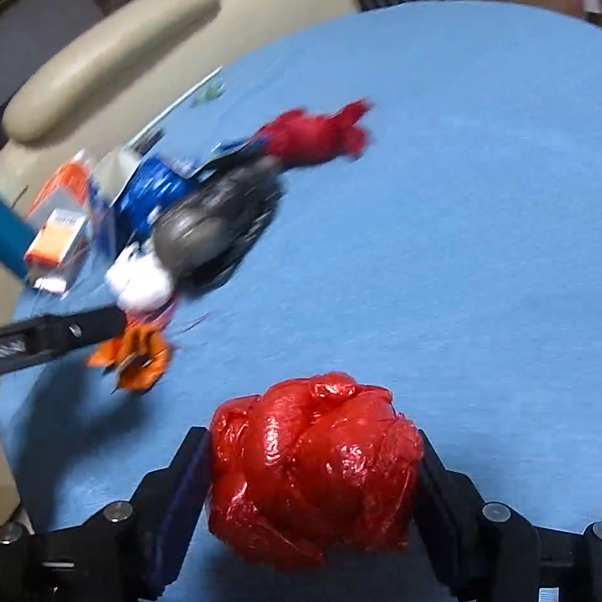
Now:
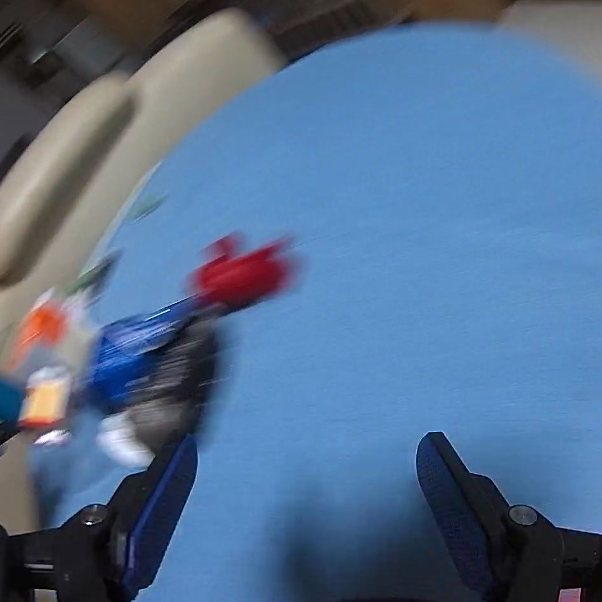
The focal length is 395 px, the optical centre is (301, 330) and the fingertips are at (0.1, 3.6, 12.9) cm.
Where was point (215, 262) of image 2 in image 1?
[285, 116]
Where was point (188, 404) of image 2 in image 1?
[223, 222]
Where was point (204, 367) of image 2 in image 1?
[251, 199]
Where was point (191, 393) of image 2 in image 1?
[230, 215]
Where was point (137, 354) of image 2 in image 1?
[178, 179]
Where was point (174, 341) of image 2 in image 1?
[228, 168]
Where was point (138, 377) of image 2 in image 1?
[174, 201]
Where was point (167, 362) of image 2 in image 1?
[211, 187]
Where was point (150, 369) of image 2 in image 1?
[192, 191]
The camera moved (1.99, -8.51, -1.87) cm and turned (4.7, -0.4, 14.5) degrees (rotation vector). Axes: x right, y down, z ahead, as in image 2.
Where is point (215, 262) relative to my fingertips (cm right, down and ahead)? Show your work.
In image 1: (285, 116)
Lens distortion: too large to triangulate
Depth ≈ 34.2 cm
Right of the camera ≈ -7.7 cm
Down from the camera ≈ -6.0 cm
Offset = (right, down, depth) − fingertips = (-7.7, -6.0, 34.2) − (0.1, 3.6, 12.9) = (-7.8, -9.6, 21.3) cm
Between the fingers? no
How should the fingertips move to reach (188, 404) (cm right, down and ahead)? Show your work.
In image 1: (223, 222)
Lens distortion: small
Without the rotation = (223, 222) rotated by (-4.7, 0.4, -14.5) degrees = (207, 278)
Disparity in y = 278 − 404 = -126 px
Pixels from centre = 278 − 330 = -52 px
Depth = (focal length × move down − pixels from centre × move ahead) / disparity = (395 × (-8.51) − (-52) × (-1.87)) / (-126) = (-3361.45 − 97.24) / (-126) = -3458.69 / (-126) = 27.4 cm
Right of the camera ≈ -8.2 cm
Down from the camera ≈ 5.4 cm
Offset = (right, down, depth) − fingertips = (-8.2, 5.4, 27.4) − (0.1, 3.6, 12.9) = (-8.3, 1.8, 14.5) cm
Between the fingers? no
